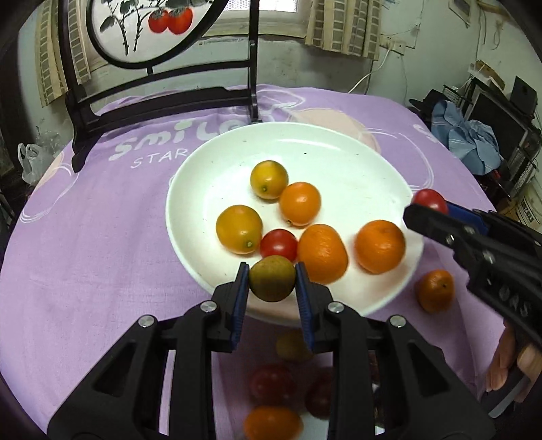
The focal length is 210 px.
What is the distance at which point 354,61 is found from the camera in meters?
0.743

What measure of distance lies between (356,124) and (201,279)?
1.098ft

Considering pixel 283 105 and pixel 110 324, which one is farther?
pixel 283 105

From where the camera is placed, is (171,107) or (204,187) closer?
(204,187)

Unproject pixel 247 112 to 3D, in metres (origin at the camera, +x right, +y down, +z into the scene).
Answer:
(-0.042, -0.182, 0.339)

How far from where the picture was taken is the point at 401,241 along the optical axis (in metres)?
0.143

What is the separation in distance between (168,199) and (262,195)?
0.284 feet

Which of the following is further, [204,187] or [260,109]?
[260,109]

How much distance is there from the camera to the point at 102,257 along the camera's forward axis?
156 mm

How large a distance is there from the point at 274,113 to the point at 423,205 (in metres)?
0.309

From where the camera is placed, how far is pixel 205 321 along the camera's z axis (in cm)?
6.9

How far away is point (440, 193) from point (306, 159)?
0.213 meters

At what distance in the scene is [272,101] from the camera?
1.218 ft

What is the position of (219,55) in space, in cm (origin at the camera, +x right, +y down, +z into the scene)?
(-21.9, -68.2, 68.0)

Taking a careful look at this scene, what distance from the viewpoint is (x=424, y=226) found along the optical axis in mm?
102

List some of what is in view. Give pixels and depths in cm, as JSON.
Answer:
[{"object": "small tomato", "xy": [278, 243], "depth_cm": 14.9}, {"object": "yellow-green fruit", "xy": [272, 282], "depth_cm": 10.7}, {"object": "white plate", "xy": [356, 162], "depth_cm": 25.4}]

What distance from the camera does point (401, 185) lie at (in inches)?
8.16

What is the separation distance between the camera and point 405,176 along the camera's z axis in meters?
0.248
